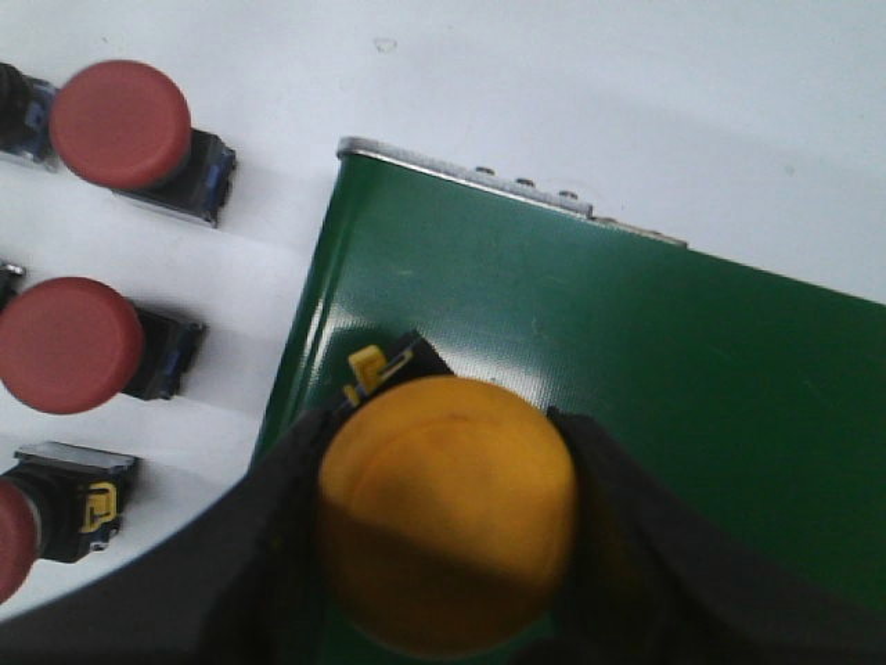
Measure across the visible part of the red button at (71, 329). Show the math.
Physical size: about 3.7 cm
Endpoints: (71, 277), (71, 412)
Size in pixels = 412 - 277 = 135 px
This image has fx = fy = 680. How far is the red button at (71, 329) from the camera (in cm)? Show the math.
Depth = focal length * physical size / size in pixels = 680 * 3.7 / 135 = 18.6 cm
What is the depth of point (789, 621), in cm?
6.3
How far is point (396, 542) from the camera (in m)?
0.097
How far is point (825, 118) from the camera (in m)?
0.299
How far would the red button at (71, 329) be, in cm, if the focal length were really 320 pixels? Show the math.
Depth = focal length * physical size / size in pixels = 320 * 3.7 / 135 = 8.8 cm
